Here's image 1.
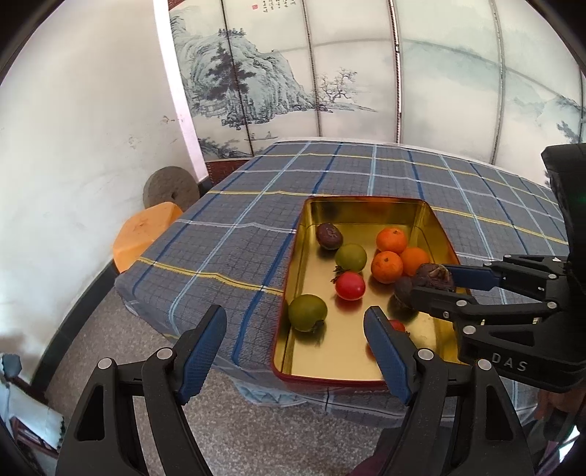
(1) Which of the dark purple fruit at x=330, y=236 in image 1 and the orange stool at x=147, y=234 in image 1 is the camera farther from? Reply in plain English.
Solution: Between the dark purple fruit at x=330, y=236 in image 1 and the orange stool at x=147, y=234 in image 1, the one lying at greater depth is the orange stool.
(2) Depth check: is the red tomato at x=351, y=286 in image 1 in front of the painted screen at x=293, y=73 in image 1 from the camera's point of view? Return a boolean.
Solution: true
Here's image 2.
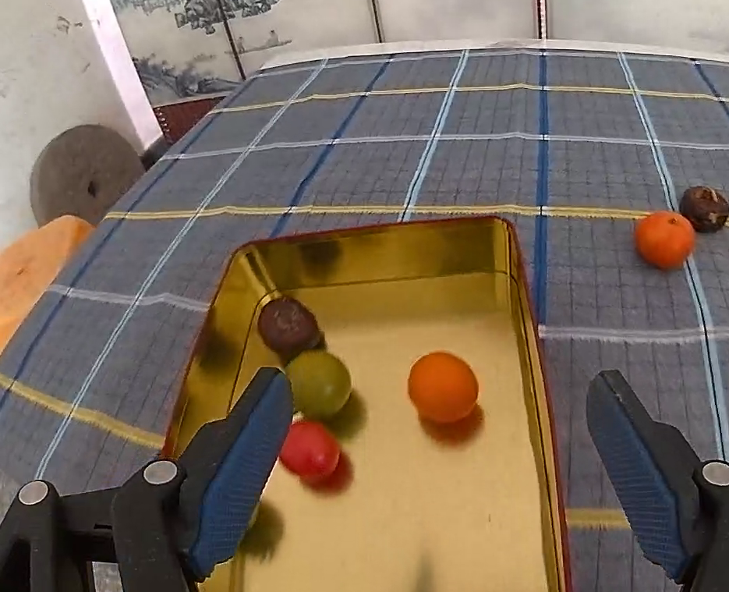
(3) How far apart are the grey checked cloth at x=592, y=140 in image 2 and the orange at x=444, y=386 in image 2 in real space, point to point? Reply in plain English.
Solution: The direct distance between the grey checked cloth at x=592, y=140 in image 2 and the orange at x=444, y=386 in image 2 works out to 11.3in.
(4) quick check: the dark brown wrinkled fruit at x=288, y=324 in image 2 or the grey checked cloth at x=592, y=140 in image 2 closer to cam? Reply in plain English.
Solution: Of the dark brown wrinkled fruit at x=288, y=324 in image 2 and the grey checked cloth at x=592, y=140 in image 2, the camera is closer to the dark brown wrinkled fruit.
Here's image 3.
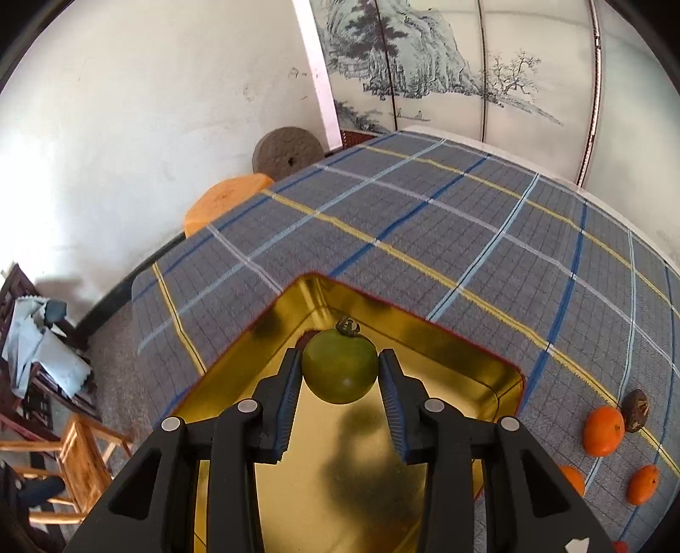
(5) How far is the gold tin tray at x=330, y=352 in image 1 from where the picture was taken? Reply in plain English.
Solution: The gold tin tray at x=330, y=352 in image 1 sits 7.6in from the camera.
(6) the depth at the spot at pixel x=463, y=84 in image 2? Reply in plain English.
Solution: The distance between the camera and the spot at pixel x=463, y=84 in image 2 comes out to 19.6in.
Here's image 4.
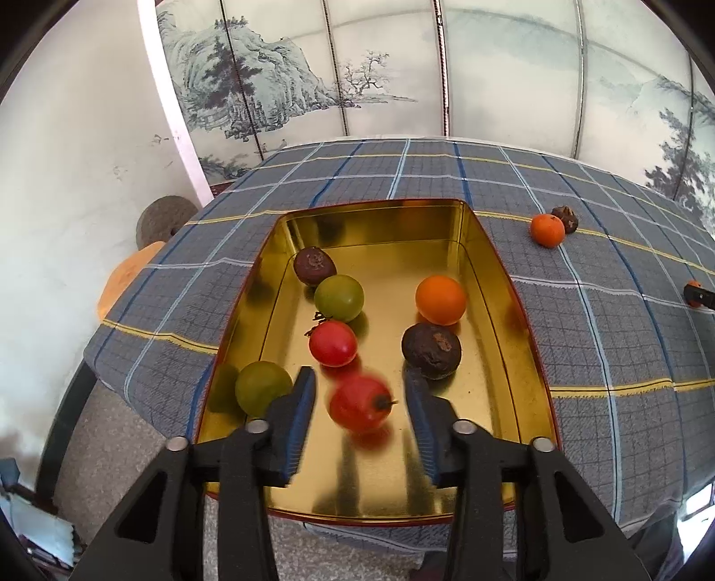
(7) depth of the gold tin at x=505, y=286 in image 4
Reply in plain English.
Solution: The scene depth at the gold tin at x=505, y=286 in image 4 is 6.2in.
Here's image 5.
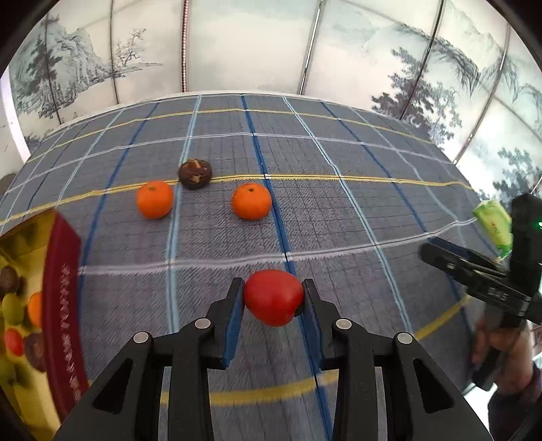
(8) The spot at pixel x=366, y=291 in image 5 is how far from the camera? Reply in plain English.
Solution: The depth of the spot at pixel x=366, y=291 in image 5 is 6.8in.
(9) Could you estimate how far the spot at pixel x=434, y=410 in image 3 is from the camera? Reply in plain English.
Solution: The estimated depth of the spot at pixel x=434, y=410 in image 3 from the camera is 2.8in.
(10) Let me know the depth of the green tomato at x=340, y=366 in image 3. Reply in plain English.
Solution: Relative to the camera, the green tomato at x=340, y=366 in image 3 sits at a depth of 4.0in.
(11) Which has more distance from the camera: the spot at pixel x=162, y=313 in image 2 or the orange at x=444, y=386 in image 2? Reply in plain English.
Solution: Between the orange at x=444, y=386 in image 2 and the spot at pixel x=162, y=313 in image 2, the one lying at greater depth is the spot at pixel x=162, y=313 in image 2.
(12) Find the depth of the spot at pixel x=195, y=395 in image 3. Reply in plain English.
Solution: The distance between the lens and the spot at pixel x=195, y=395 in image 3 is 5.9in.
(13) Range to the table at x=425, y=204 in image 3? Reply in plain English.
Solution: The depth of the table at x=425, y=204 in image 3 is 12.2in.
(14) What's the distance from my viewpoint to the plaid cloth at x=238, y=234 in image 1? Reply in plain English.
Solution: The distance between the camera and the plaid cloth at x=238, y=234 in image 1 comes out to 13.4in.
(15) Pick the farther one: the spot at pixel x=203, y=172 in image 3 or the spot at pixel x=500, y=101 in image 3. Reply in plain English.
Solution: Comparing how far the spot at pixel x=203, y=172 in image 3 and the spot at pixel x=500, y=101 in image 3 are from the camera, the farther is the spot at pixel x=203, y=172 in image 3.
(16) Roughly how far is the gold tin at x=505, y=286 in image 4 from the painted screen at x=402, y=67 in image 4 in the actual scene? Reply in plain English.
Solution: The actual distance between the gold tin at x=505, y=286 in image 4 and the painted screen at x=402, y=67 in image 4 is close to 38.7in.
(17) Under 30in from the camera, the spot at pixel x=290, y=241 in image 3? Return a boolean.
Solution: true
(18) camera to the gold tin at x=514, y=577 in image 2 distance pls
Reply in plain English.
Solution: Looking through the camera, the gold tin at x=514, y=577 in image 2 is about 7.1in away.
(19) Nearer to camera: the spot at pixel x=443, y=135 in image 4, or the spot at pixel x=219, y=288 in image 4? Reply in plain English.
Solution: Measured from the camera, the closer of the spot at pixel x=443, y=135 in image 4 and the spot at pixel x=219, y=288 in image 4 is the spot at pixel x=219, y=288 in image 4.
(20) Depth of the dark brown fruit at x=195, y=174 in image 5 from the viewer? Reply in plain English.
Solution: The camera sees the dark brown fruit at x=195, y=174 in image 5 at a depth of 8.2in.
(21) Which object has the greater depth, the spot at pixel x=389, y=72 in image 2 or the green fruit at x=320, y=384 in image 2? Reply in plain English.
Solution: Between the spot at pixel x=389, y=72 in image 2 and the green fruit at x=320, y=384 in image 2, the greater distance from the camera belongs to the spot at pixel x=389, y=72 in image 2.
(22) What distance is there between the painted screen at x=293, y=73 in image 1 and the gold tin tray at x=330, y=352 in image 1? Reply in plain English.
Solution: In the real scene, the painted screen at x=293, y=73 in image 1 and the gold tin tray at x=330, y=352 in image 1 are separated by 52.1in, point to point.
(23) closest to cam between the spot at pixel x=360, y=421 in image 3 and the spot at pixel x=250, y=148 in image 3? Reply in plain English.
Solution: From the camera's viewpoint, the closer of the spot at pixel x=360, y=421 in image 3 and the spot at pixel x=250, y=148 in image 3 is the spot at pixel x=360, y=421 in image 3.
